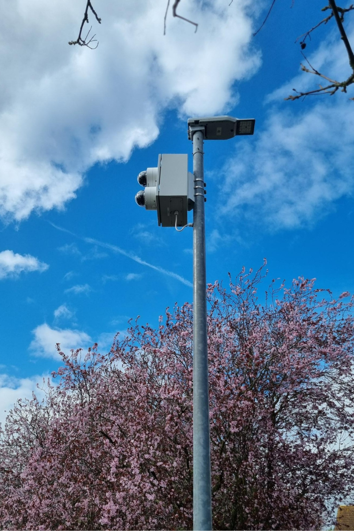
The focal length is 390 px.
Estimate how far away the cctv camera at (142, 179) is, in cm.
412.1
